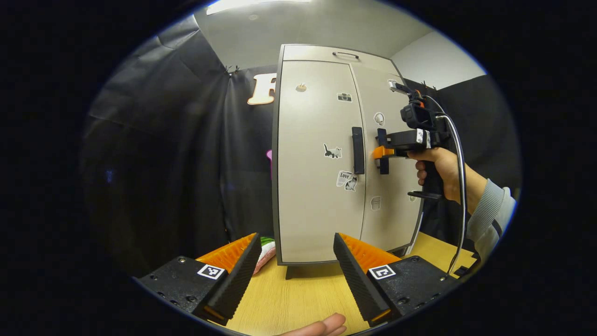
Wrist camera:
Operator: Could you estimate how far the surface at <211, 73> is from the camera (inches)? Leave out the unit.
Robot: 23.2
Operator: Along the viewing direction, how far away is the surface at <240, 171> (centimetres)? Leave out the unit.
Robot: 81.0
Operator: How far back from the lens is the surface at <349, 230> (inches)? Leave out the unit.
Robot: 15.7
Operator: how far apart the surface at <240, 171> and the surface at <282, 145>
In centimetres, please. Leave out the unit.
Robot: 50.8
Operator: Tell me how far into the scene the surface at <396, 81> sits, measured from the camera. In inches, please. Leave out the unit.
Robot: 15.7
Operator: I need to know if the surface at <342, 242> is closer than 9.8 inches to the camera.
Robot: Yes
